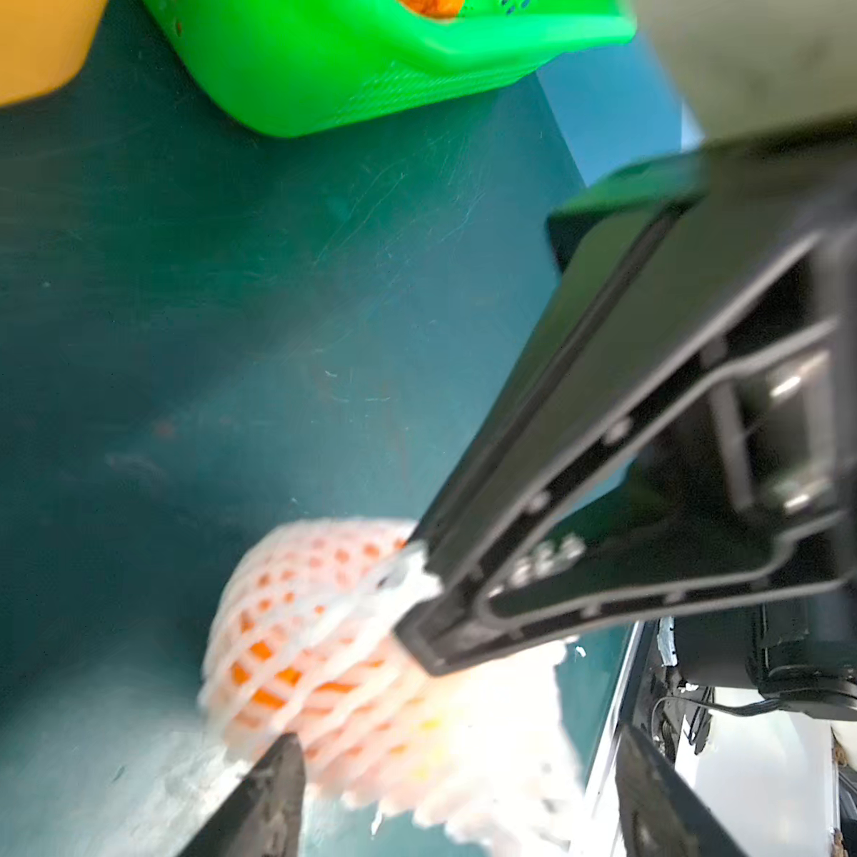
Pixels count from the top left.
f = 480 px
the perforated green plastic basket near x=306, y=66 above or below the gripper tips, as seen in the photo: Above.
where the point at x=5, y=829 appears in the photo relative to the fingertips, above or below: Below.
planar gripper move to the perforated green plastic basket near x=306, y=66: 57 millimeters left and 127 millimeters up.
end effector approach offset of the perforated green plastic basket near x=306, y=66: 152 millimeters.
